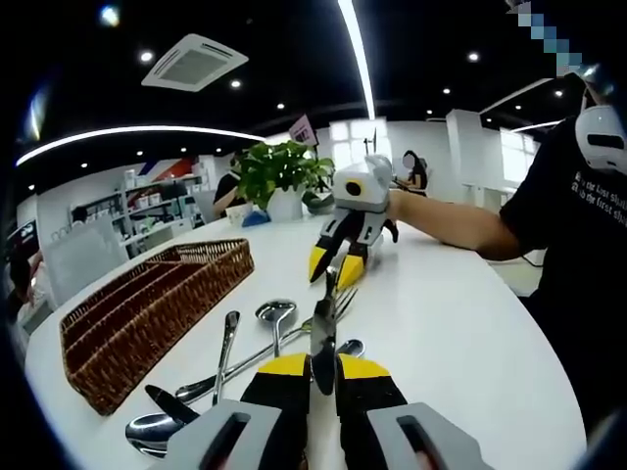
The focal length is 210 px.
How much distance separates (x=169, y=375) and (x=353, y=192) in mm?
309

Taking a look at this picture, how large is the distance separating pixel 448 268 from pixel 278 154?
621 mm

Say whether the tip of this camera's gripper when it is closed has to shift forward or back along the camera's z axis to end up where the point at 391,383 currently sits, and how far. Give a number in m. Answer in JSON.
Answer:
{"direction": "back", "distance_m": 0.051}

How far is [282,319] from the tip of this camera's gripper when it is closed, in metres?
0.081

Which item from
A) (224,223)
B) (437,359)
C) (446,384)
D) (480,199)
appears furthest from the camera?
(480,199)

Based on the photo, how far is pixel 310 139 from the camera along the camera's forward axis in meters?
1.808

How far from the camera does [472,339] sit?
134 millimetres

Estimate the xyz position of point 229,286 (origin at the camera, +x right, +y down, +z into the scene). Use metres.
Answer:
(-0.141, 0.047, 0.279)

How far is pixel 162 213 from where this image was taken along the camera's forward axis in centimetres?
323.1

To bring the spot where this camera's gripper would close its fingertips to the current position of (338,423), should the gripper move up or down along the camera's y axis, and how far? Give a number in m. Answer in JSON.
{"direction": "down", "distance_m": 0.049}

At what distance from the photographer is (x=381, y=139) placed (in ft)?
13.511

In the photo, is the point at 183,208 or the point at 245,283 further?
the point at 183,208

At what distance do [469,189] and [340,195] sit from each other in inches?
146.05

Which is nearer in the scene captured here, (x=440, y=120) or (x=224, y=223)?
(x=224, y=223)

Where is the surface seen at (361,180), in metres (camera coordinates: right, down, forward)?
(0.047, -0.098, 0.260)

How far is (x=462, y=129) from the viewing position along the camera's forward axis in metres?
2.964

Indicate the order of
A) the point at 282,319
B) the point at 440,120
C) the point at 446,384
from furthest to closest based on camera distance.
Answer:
1. the point at 440,120
2. the point at 282,319
3. the point at 446,384

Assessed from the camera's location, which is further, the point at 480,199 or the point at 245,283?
the point at 480,199

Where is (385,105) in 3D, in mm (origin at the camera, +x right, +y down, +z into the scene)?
(1292, -3219, 3486)

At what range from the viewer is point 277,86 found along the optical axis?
256.4 centimetres

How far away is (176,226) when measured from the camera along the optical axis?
8.061 feet

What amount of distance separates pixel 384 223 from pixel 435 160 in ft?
15.636

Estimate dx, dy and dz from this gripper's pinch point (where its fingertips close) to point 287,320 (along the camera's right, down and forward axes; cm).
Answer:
(-3.7, 1.8, 8.1)

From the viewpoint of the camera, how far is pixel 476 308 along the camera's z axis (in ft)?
0.552

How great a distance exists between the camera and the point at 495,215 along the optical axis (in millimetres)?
291

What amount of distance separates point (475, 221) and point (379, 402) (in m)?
0.358

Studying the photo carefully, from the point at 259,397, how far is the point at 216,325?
17.4 centimetres
